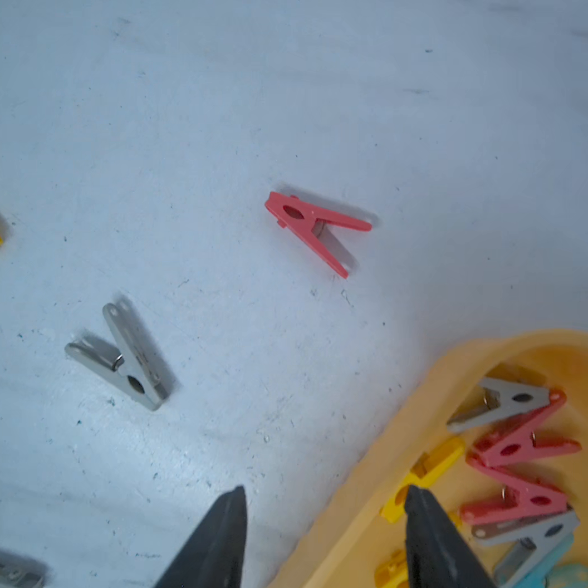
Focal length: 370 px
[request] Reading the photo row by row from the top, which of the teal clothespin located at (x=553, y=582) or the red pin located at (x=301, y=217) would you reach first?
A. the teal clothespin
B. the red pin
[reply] B. the red pin
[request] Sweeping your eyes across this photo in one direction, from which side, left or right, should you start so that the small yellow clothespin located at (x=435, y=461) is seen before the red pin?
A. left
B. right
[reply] B. right
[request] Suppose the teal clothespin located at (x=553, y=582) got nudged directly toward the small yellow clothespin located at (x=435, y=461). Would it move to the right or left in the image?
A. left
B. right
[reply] A. left
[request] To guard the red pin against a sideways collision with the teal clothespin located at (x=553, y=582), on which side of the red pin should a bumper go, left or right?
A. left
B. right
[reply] B. right
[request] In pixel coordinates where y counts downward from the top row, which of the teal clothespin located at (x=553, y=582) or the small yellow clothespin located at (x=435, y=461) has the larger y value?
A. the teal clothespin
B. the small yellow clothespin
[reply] A. the teal clothespin
